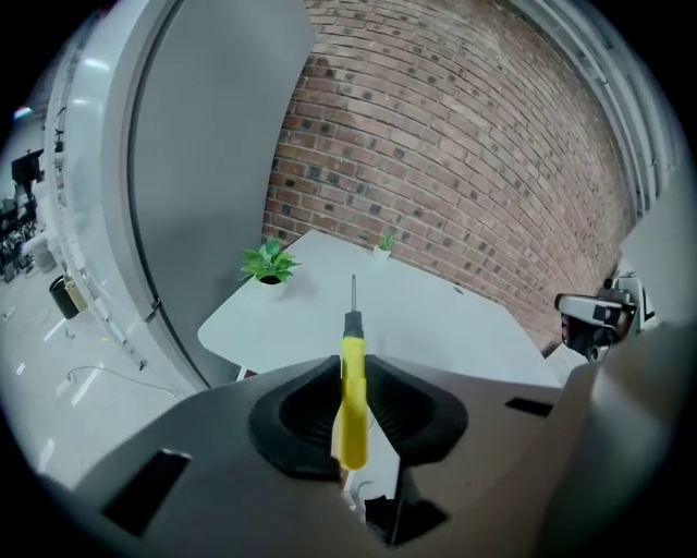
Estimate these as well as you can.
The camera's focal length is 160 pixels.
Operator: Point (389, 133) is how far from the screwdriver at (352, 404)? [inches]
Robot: approx 28.7 in
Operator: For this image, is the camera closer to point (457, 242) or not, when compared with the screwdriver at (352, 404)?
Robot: Nope
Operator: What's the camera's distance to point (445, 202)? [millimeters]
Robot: The depth is 579 mm.
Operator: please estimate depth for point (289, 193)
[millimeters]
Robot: Estimated at 613 mm.
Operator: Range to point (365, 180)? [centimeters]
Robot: The depth is 57.1 cm.
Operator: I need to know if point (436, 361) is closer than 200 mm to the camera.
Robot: Nope
